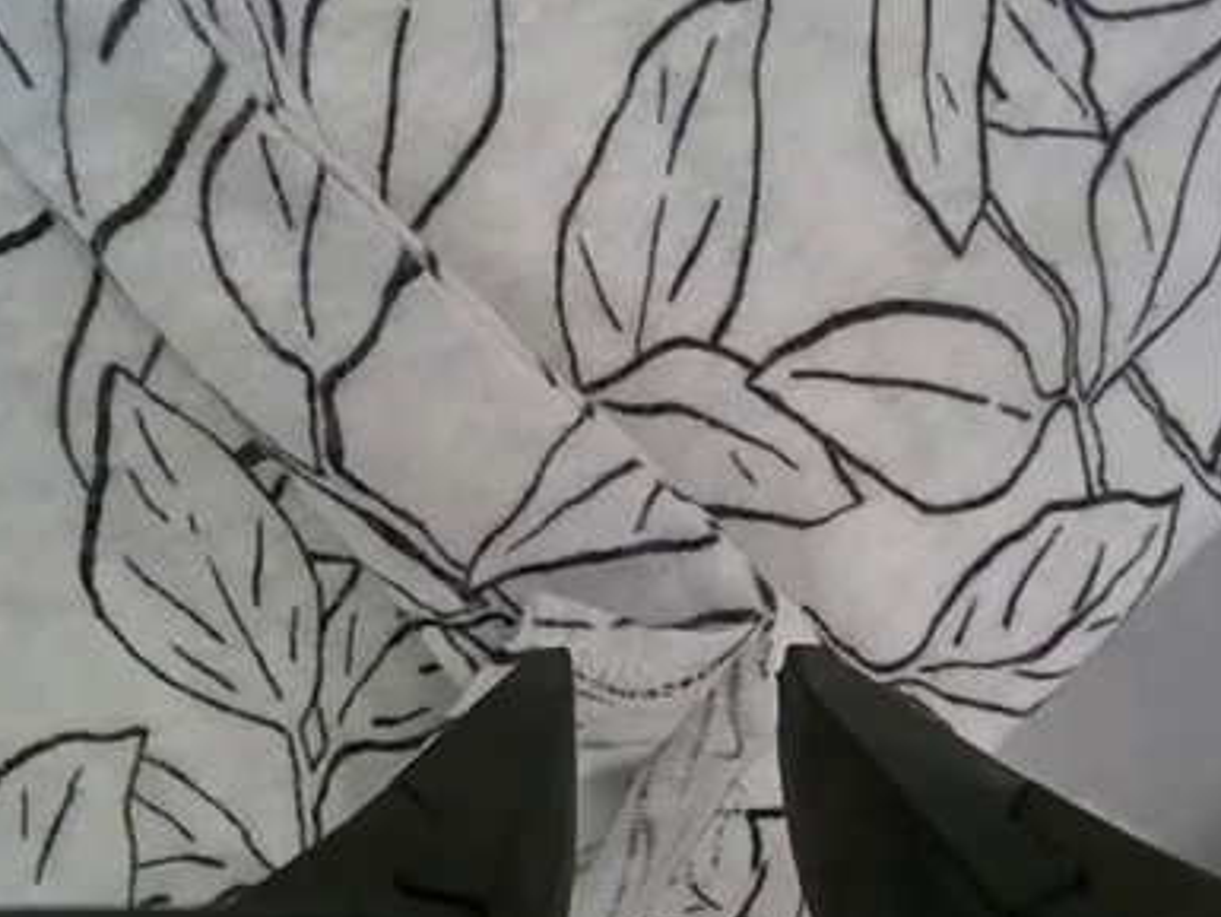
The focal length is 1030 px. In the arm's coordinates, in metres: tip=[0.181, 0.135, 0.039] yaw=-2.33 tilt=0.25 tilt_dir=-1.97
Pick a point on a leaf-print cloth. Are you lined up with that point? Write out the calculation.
Leaf-print cloth: at (242, 331)
Going straight down, the gripper lands at: (601, 604)
Error right in the image ~ -0.044 m
Error up in the image ~ 0.036 m
Image right, in the arm's axes = (cos(yaw), sin(yaw)) = (cos(-2.33), sin(-2.33)) = (-0.688, -0.725)
Image up, in the arm's axes = (-sin(yaw), cos(yaw)) = (0.725, -0.688)
Move = error right * image right + error up * image up = -0.044 * (-0.688, -0.725) + 0.036 * (0.725, -0.688) = (0.056, 0.007) m
Target = tip + move = (0.181, 0.135) + (0.056, 0.007) = (0.237, 0.142) m
Length of the move = sqrt(0.056**2 + 0.007**2) = 0.056 m
Lined up (within 0.02 m)? 0.056 >= 0.02, so no
